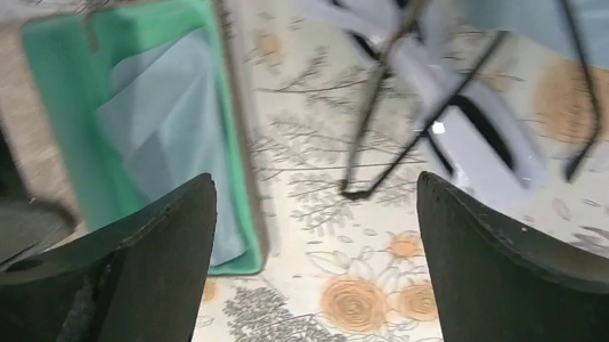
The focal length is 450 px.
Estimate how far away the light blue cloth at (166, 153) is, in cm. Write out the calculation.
Actual size ~ 5.3 cm
Edge pixels: (122, 161), (225, 144)
Size in pixels = sqrt((225 - 122)**2 + (161 - 144)**2) = 104 px
Depth = focal length * actual size / size in pixels = 450 * 5.3 / 104 = 22.9 cm
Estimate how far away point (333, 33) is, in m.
0.222
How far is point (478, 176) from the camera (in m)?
0.228
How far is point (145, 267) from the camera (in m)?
0.091
